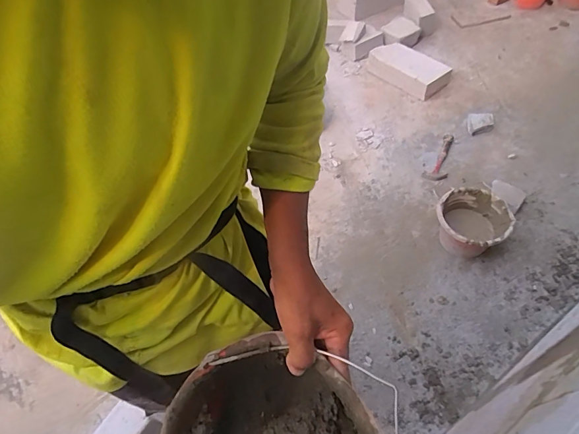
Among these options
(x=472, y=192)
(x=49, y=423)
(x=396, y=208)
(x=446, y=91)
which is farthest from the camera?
(x=446, y=91)

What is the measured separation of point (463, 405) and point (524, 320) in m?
0.375

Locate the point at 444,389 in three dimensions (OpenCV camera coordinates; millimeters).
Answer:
(466, 520, 1152)

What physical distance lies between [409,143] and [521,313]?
890 millimetres

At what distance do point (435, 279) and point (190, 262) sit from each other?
1.195m

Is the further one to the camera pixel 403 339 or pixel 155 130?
pixel 403 339

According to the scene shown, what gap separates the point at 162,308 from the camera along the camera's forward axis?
0.367 m

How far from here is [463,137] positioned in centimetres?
183.9

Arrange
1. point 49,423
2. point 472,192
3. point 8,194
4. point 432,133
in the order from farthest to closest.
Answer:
1. point 432,133
2. point 472,192
3. point 49,423
4. point 8,194

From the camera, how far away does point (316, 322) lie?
37.5cm

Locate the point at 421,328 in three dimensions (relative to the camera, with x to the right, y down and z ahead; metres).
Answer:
(0.439, 0.371, 1.268)

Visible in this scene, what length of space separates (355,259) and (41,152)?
4.279 ft

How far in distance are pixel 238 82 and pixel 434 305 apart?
126.9 centimetres

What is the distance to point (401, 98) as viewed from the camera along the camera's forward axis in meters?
1.999

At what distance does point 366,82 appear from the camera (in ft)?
6.771

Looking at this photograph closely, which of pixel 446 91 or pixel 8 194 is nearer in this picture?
pixel 8 194

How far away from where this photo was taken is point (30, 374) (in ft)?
4.058

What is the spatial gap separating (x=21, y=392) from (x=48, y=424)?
0.501 ft

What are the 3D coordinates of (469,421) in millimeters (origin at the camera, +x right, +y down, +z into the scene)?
(315, 357, 669)

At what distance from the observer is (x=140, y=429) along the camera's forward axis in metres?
0.936

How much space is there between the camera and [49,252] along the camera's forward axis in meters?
0.253

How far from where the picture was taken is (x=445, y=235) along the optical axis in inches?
57.85
